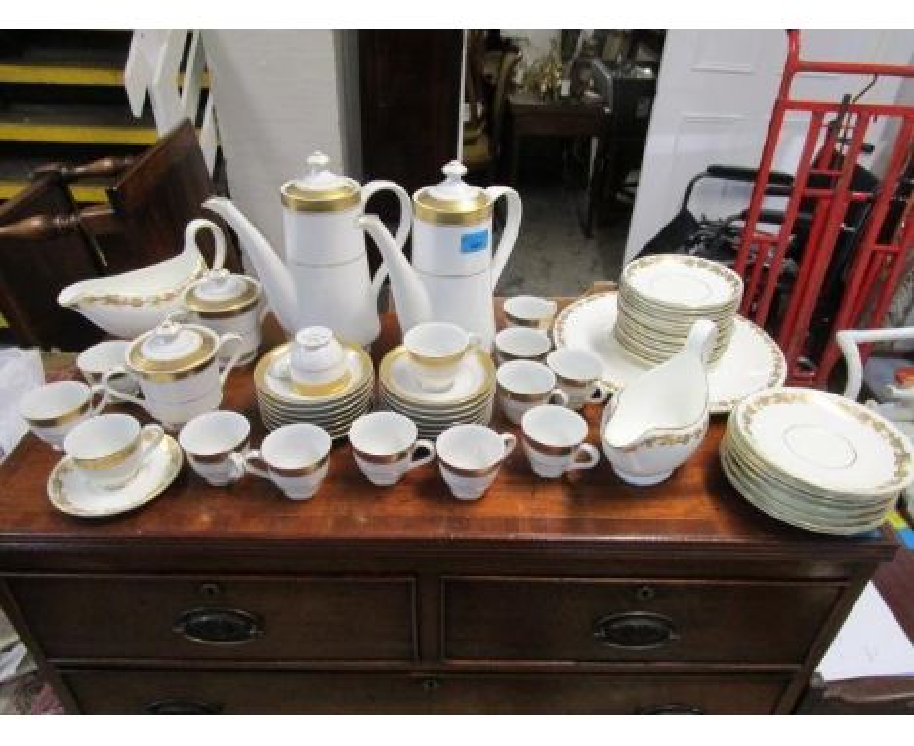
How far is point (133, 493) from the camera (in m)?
0.74
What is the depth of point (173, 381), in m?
0.78
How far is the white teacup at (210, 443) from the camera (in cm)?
76.4
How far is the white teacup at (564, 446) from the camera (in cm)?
77.0
